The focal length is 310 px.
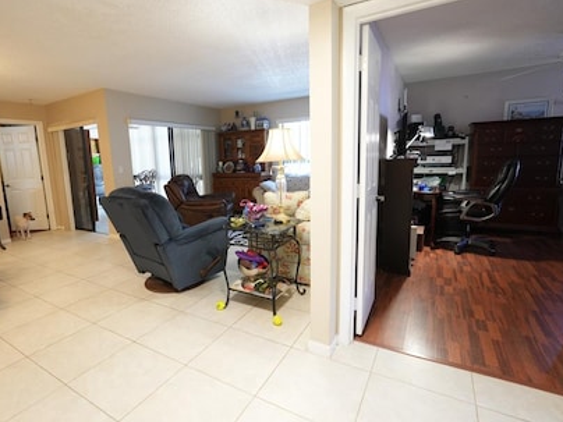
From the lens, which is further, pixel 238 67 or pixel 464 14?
pixel 238 67

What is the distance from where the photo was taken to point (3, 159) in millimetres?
4517

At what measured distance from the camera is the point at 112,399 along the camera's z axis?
1.56 meters

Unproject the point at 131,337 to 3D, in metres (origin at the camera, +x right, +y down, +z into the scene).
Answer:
(-1.11, 0.91, 2.08)

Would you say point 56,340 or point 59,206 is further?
point 59,206

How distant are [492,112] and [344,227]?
427 centimetres

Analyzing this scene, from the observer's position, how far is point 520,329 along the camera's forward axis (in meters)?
2.44

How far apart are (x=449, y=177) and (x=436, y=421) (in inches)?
168

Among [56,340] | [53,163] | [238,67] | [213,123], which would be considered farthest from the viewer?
[213,123]

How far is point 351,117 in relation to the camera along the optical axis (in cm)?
187

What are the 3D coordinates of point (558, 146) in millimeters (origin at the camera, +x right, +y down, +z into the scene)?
(3484, -851, 4607)

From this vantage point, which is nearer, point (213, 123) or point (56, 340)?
point (56, 340)

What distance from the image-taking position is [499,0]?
2.52 meters

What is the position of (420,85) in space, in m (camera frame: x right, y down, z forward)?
(2.09, -2.00, 5.22)

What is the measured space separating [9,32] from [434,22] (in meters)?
3.49

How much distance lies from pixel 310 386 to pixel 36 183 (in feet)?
18.7

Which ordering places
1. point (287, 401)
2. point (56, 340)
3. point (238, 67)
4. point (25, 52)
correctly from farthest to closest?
point (238, 67), point (25, 52), point (56, 340), point (287, 401)

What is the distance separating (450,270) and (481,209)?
1.11 m

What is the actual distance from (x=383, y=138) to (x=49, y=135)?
214 inches

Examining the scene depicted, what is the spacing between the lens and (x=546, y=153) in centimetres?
467

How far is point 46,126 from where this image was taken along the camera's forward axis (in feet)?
15.7

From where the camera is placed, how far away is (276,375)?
6.04ft

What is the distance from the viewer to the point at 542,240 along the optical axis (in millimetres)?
4593
